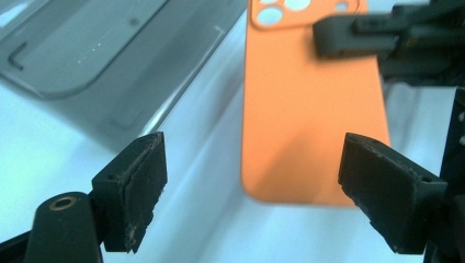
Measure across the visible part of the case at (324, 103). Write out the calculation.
Real span ≈ 7.5 cm
Opposite edges: (244, 103), (383, 103)
Apparent span = 383 − 244 = 139 px
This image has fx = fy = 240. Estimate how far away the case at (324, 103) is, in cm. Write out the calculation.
Depth = focal length × real span ÷ apparent span = 240 × 7.5 ÷ 139 = 12.9 cm
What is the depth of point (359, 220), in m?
0.19
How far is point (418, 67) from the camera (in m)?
0.15
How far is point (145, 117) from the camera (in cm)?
19.9
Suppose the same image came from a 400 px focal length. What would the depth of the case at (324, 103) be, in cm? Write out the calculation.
Depth = focal length × real span ÷ apparent span = 400 × 7.5 ÷ 139 = 21.6 cm
